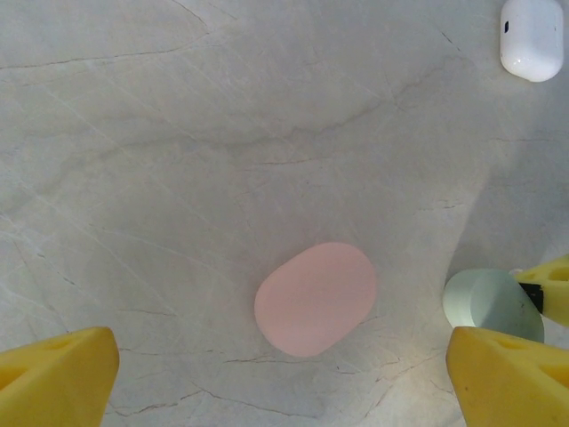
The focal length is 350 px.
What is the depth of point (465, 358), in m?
0.088
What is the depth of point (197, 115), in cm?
17.4
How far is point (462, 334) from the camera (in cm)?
8.9
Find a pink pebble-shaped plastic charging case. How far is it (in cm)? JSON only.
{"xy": [318, 295], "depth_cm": 15.5}
